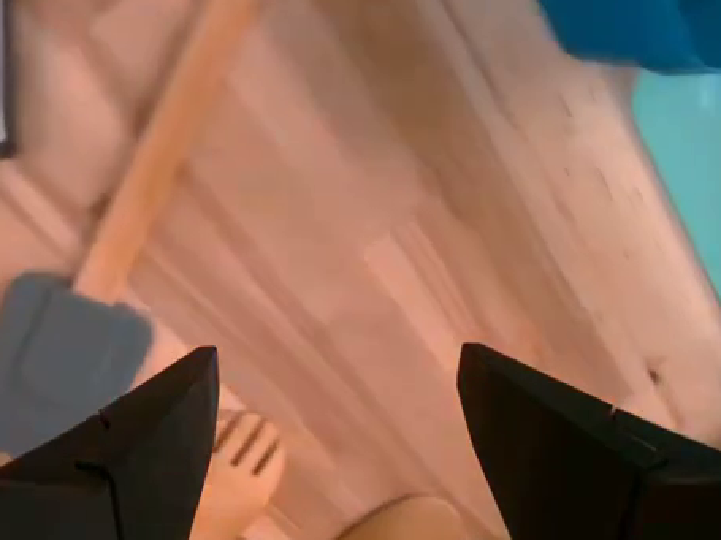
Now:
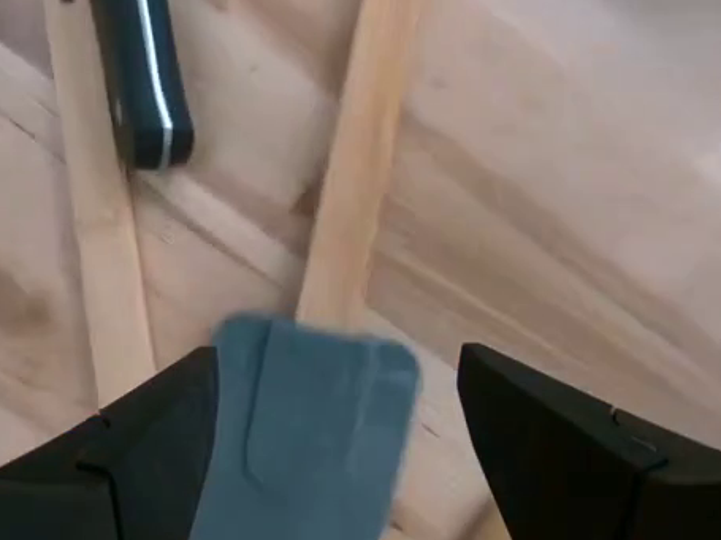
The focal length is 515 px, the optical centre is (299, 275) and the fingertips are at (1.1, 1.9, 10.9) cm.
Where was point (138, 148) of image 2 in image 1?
out of view
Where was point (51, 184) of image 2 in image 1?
out of view
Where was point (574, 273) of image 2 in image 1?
[270, 298]
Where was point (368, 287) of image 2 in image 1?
[130, 275]
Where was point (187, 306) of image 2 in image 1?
out of view
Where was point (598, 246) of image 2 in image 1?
[289, 285]
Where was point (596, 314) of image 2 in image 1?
[278, 326]
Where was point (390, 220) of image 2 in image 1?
[155, 235]
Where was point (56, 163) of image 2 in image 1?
out of view
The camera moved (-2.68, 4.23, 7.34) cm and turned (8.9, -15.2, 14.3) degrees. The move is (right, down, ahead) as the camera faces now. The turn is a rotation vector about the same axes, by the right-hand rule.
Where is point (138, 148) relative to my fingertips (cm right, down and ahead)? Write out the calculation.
Match in image 1: out of view, so can't triangulate
Depth by eye ≈ 13.7 cm
Right of the camera = (x − centre x) × depth ÷ focal length = (138 − 299) × 13.7 ÷ 515 = -4.3 cm
Down from the camera = (y − centre y) × depth ÷ focal length = (148 − 275) × 13.7 ÷ 515 = -3.4 cm
From the fingertips = (right, down, depth) − fingertips = (-4.3, -3.4, 13.7) − (1.1, 1.9, 10.9) = (-5.4, -5.3, 2.8) cm
Between the fingers? no
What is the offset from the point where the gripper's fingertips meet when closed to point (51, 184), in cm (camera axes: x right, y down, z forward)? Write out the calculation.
Match in image 1: out of view, so can't triangulate
Depth by eye ≈ 15.6 cm
Right of the camera = (x − centre x) × depth ÷ focal length = (51 − 299) × 15.6 ÷ 515 = -7.5 cm
Down from the camera = (y − centre y) × depth ÷ focal length = (184 − 275) × 15.6 ÷ 515 = -2.8 cm
From the fingertips = (right, down, depth) − fingertips = (-7.5, -2.8, 15.6) − (1.1, 1.9, 10.9) = (-8.6, -4.7, 4.7) cm
Between the fingers? no
